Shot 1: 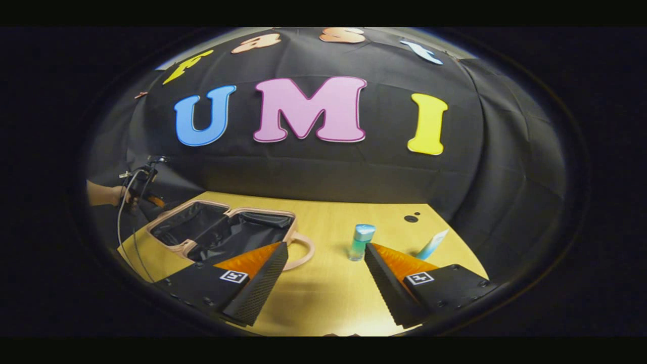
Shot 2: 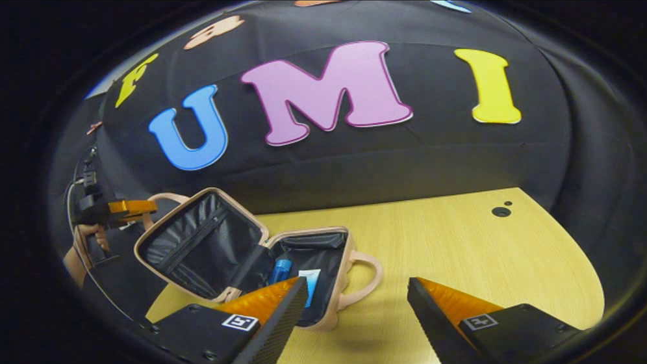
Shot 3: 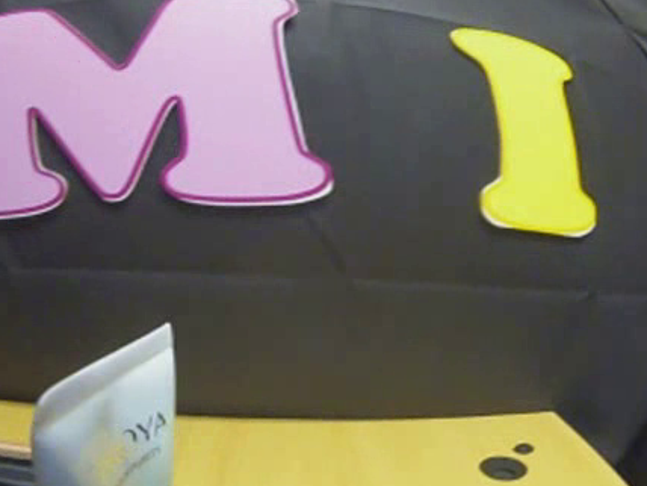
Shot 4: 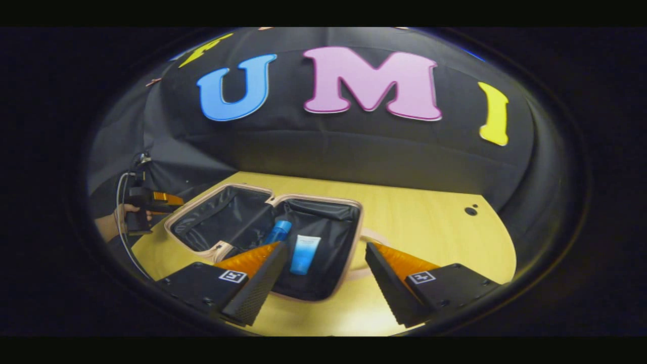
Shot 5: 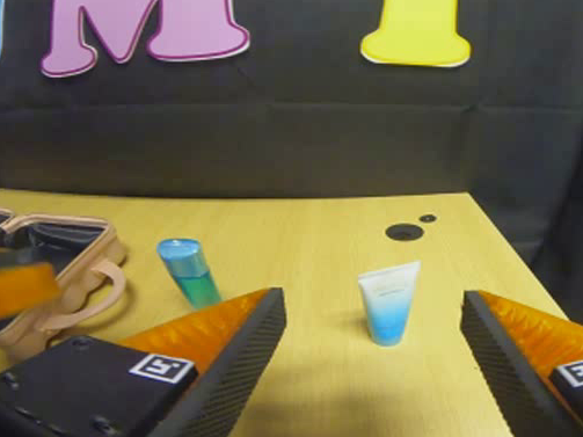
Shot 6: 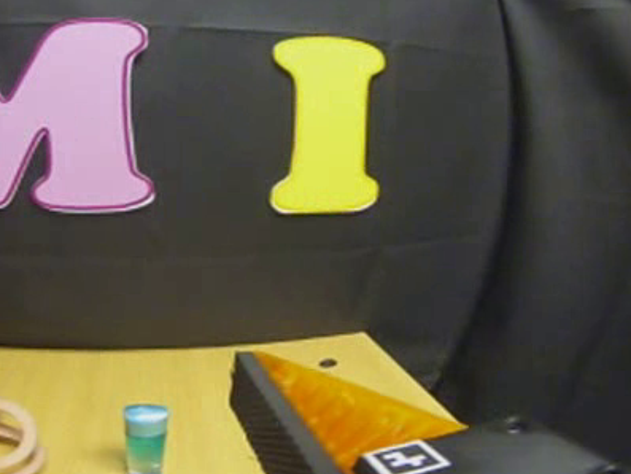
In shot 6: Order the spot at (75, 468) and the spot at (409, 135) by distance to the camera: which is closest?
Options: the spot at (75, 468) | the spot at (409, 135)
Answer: the spot at (75, 468)
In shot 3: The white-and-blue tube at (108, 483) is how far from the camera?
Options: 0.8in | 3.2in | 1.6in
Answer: 3.2in
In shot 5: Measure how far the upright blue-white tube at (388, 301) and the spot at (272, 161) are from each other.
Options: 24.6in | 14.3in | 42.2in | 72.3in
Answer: 14.3in
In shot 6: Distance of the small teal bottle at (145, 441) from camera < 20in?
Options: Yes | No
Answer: Yes
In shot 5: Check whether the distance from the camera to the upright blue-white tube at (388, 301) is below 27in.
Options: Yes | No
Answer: Yes
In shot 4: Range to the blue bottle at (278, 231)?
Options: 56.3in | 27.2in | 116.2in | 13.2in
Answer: 13.2in
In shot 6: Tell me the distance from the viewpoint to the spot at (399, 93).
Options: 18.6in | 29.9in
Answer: 29.9in
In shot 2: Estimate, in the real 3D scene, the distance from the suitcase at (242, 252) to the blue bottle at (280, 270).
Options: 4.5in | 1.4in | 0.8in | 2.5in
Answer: 4.5in
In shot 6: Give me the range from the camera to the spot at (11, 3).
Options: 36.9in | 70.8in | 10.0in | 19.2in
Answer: 19.2in
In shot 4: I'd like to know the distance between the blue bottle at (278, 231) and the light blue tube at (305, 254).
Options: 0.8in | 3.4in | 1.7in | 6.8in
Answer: 3.4in
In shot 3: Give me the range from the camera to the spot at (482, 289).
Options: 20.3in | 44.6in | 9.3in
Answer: 20.3in
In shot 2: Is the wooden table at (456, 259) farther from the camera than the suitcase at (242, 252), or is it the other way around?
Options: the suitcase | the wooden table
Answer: the suitcase
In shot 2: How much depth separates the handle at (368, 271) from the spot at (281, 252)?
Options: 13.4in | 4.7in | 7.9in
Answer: 4.7in
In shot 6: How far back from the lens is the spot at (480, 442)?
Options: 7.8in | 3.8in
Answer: 3.8in
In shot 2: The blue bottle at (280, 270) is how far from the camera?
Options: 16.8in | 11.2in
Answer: 16.8in
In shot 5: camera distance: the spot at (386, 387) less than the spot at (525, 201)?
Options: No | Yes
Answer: Yes
